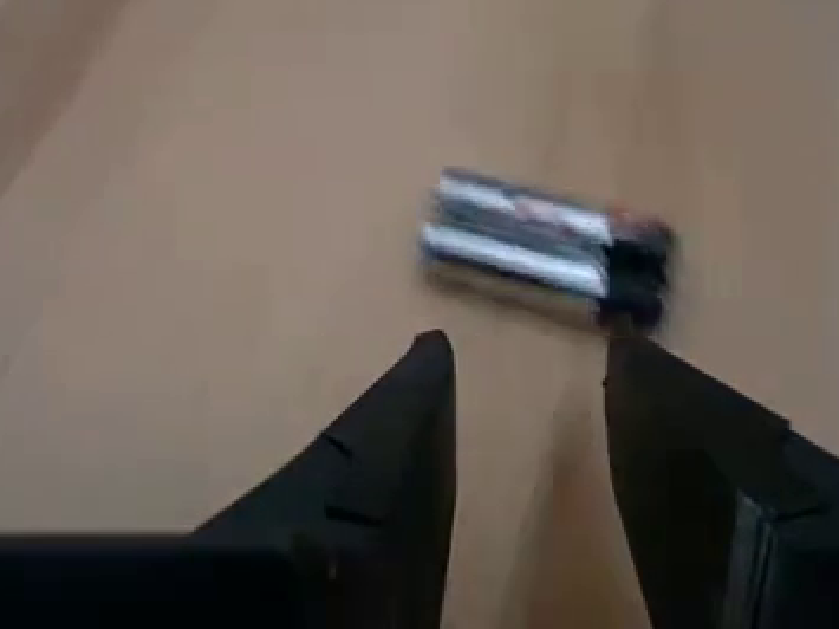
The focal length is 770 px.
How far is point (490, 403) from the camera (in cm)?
12.6
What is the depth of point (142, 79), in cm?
15.9
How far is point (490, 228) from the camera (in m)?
0.13
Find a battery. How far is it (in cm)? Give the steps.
Pixel: (558, 254)
Edge pixels: (428, 220), (666, 281)
Apparent span = sqrt((666 - 428)^2 + (281 - 220)^2) = 246 px
Real span: about 4.2 cm
Distance from the camera = focal length * real span / apparent span = 770 * 4.2 / 246 = 13.1 cm
